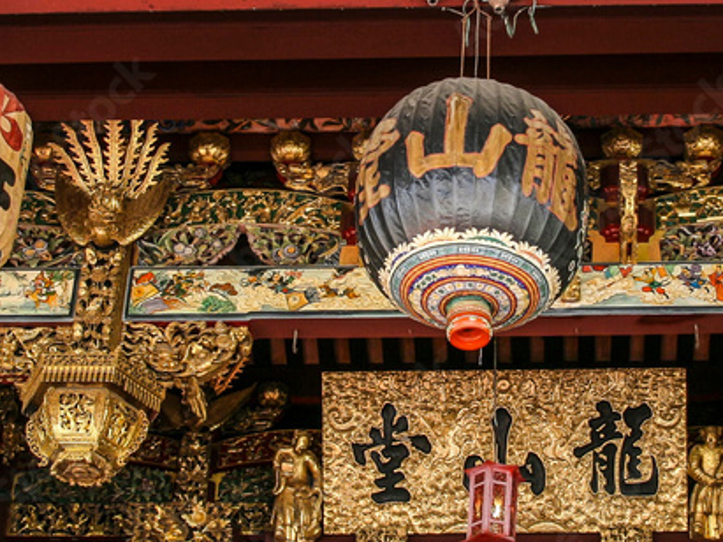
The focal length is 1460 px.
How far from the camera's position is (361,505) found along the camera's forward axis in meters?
7.54

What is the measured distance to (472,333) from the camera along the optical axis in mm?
4601

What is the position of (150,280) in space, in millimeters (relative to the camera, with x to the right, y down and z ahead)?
(-947, 42, 6651)

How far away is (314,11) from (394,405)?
2.51 meters

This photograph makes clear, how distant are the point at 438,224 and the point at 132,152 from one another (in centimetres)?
242

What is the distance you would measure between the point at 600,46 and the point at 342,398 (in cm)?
264

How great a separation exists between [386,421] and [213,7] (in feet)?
9.17

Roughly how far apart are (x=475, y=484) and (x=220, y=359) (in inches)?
50.0

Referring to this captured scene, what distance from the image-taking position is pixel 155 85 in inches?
247

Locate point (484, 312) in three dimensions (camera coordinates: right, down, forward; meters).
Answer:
(0.39, 0.13, 4.60)

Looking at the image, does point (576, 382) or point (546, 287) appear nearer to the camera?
point (546, 287)

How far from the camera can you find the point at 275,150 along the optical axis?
6618mm

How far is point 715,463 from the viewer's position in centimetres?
744

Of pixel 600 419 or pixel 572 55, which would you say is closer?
pixel 572 55

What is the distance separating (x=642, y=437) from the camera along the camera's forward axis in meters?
7.39

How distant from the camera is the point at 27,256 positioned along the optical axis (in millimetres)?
6712

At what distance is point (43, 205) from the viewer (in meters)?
6.85

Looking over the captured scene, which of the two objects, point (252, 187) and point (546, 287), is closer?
point (546, 287)

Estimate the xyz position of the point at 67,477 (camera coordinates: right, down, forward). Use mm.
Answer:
(-1236, 870, 6281)

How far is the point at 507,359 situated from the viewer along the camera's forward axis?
762 centimetres

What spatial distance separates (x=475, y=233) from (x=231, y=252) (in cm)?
247

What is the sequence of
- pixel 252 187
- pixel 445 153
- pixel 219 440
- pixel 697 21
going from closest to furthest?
pixel 445 153 < pixel 697 21 < pixel 252 187 < pixel 219 440

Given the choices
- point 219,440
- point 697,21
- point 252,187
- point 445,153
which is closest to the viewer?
point 445,153
